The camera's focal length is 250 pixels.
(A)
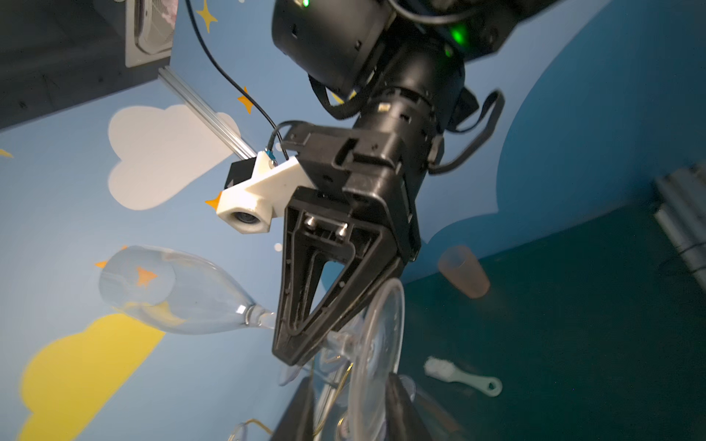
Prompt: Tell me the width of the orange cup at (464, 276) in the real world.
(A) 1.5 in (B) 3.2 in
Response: B

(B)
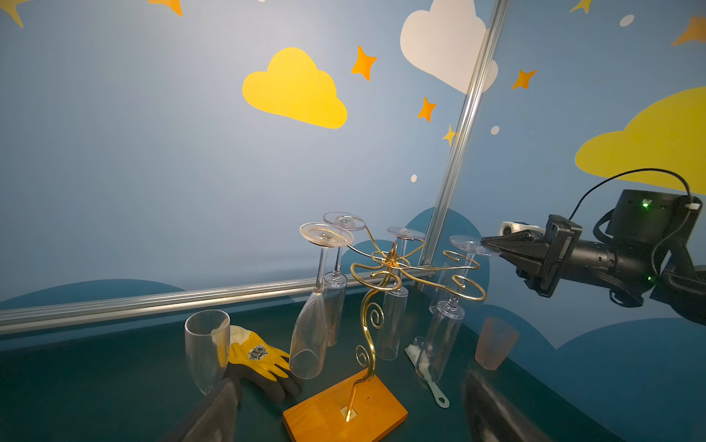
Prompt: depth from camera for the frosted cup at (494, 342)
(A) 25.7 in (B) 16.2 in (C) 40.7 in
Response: A

